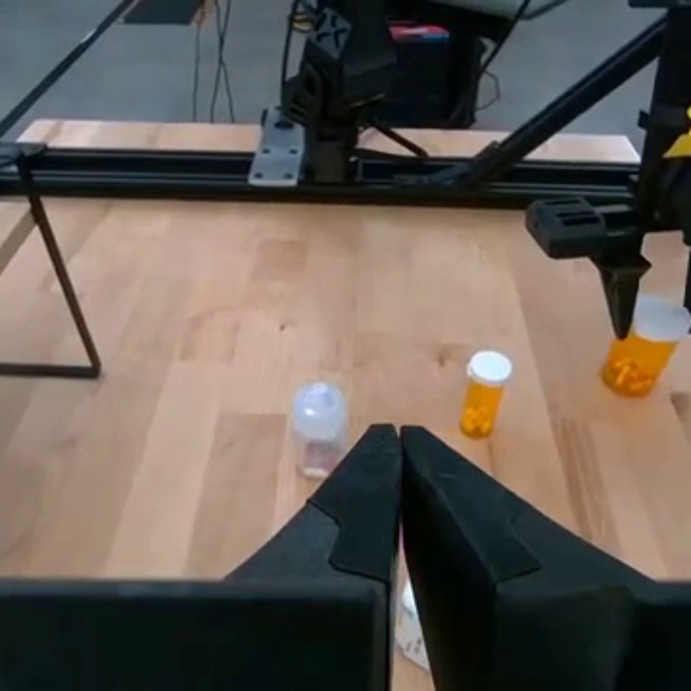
(1) Because of the orange medicine bottle @ (488,363), which side of the frame is the safe lane, left or right?
(A) right (B) left
Solution: (B)
(2) Would a robot be mistaken if it reported that the white bottle @ (321,405) appears right of the orange medicine bottle @ (488,363) in the camera image?
(A) no (B) yes
Solution: (B)
